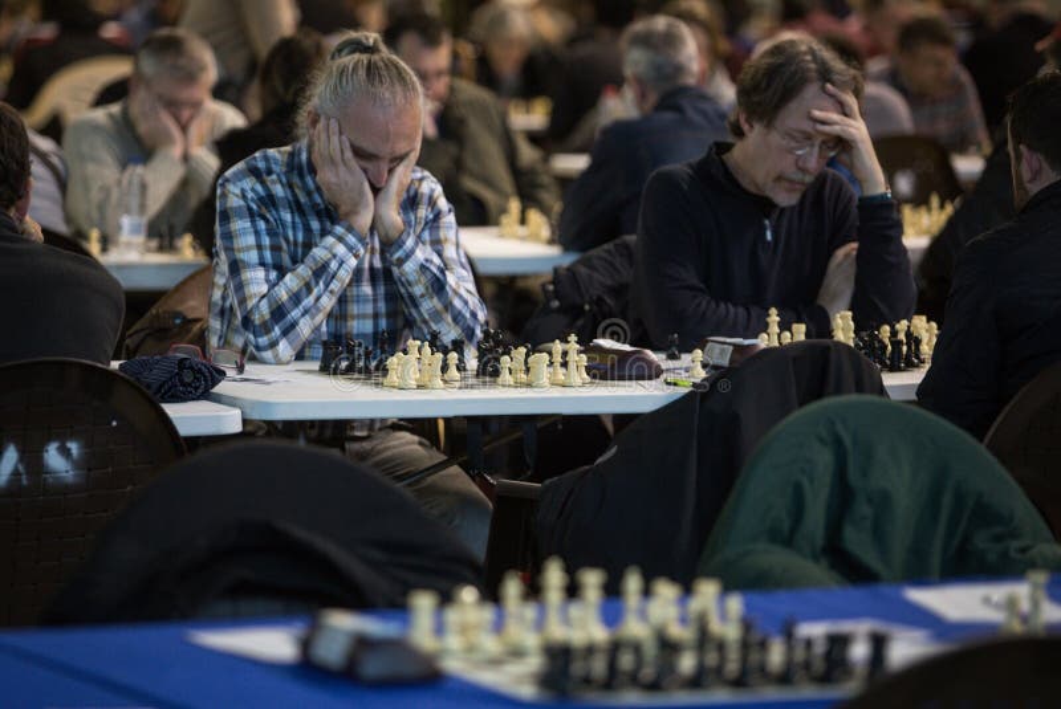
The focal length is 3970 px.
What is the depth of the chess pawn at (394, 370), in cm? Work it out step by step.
Edge pixels: (398, 352), (393, 388)
Actual size ≈ 7.2 cm
Apparent size = √((398 − 393)² + (388 − 352)²) = 36 px
Distance from the camera = focal length × actual size / apparent size = 3970 × 7.2 / 36 = 794.0 cm
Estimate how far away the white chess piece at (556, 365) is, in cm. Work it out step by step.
Edge pixels: (556, 339), (556, 385)
Actual size ≈ 9.5 cm
Apparent size = 385 − 339 = 46 px
Distance from the camera = focal length × actual size / apparent size = 3970 × 9.5 / 46 = 819.9 cm
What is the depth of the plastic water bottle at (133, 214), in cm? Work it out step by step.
Edge pixels: (134, 163), (130, 254)
Actual size ≈ 29.8 cm
Apparent size = √((134 − 130)² + (254 − 163)²) = 91 px
Distance from the camera = focal length × actual size / apparent size = 3970 × 29.8 / 91 = 1300.1 cm
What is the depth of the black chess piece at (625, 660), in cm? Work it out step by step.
Edge pixels: (626, 639), (620, 688)
Actual size ≈ 5.3 cm
Apparent size = √((626 − 620)² + (688 − 639)²) = 49 px
Distance from the camera = focal length × actual size / apparent size = 3970 × 5.3 / 49 = 429.4 cm
